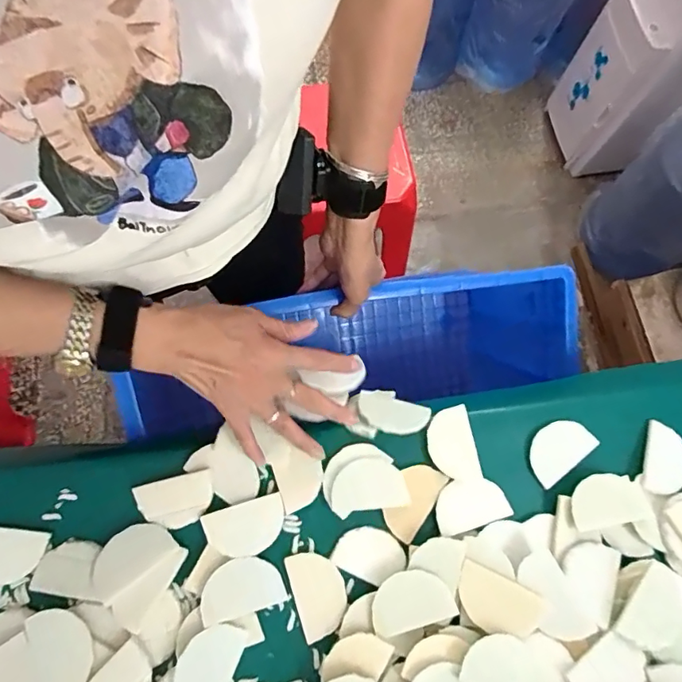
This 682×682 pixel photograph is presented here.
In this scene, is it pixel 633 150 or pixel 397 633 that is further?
pixel 633 150

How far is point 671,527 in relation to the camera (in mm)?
438

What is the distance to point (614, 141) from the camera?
54.57 inches

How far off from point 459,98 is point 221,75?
4.673 ft

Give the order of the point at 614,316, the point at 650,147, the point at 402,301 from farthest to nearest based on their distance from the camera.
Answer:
the point at 614,316 > the point at 650,147 > the point at 402,301

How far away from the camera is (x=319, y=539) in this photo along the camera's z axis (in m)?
0.439

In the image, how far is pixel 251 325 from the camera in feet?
1.301

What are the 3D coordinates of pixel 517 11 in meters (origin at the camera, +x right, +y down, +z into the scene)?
(0.459, -0.859, 1.291)

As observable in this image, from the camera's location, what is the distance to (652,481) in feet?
1.503

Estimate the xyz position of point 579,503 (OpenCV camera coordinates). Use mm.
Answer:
(213, 146, 444)

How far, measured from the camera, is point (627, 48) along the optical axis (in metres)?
1.119

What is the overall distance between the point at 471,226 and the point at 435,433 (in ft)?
3.393

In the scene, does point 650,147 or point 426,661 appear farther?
point 650,147

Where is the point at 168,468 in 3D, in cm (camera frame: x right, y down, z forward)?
(-15.5, 11.4, 44.4)

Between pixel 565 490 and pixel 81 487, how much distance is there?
43.7 cm

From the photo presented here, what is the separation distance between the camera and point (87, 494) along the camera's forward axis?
0.439m

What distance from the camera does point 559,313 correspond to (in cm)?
61.4

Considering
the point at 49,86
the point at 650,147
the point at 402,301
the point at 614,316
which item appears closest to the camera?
the point at 49,86

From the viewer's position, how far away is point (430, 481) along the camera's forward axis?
17.80 inches

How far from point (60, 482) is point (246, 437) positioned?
0.175m

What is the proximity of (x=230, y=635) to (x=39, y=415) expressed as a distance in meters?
0.950

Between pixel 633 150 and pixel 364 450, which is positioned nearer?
pixel 364 450

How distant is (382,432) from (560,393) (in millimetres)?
180
